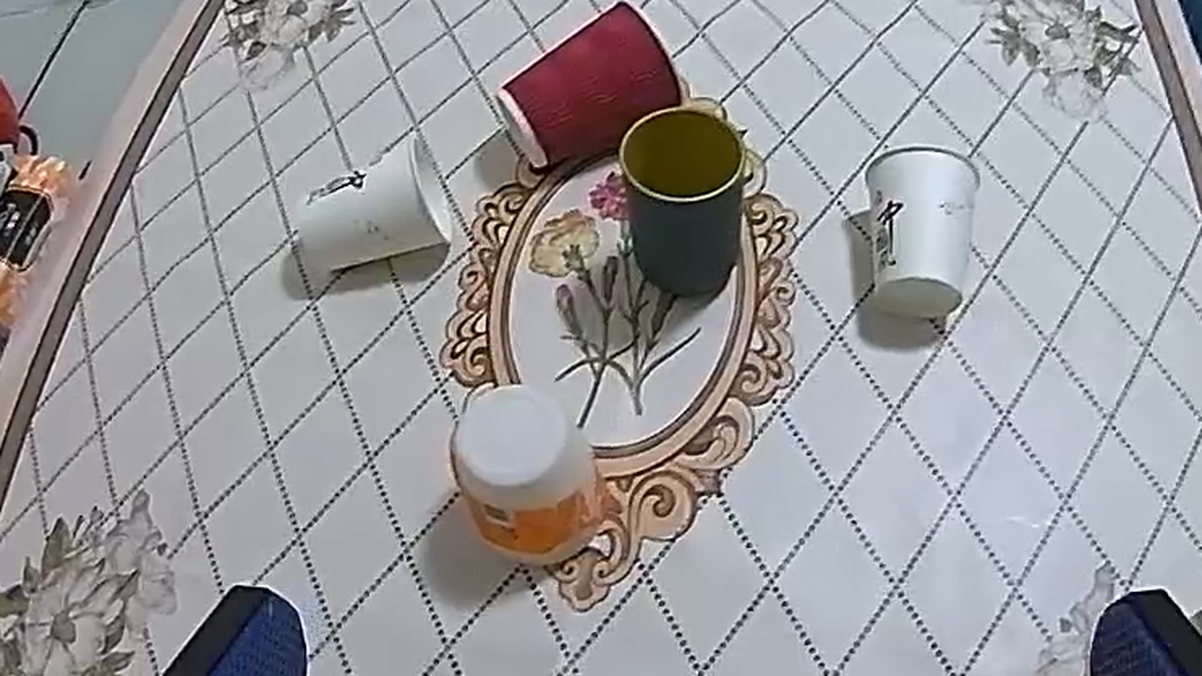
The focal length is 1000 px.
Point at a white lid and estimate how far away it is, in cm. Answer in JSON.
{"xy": [520, 474], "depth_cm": 47.8}
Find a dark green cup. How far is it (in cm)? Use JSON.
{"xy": [682, 201], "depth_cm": 55.1}
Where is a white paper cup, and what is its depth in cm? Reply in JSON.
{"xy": [917, 231], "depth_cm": 59.7}
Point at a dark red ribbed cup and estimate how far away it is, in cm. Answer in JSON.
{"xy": [585, 80], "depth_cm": 65.8}
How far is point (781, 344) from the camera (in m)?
0.62
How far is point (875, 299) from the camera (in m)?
0.61
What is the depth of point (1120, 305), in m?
0.63
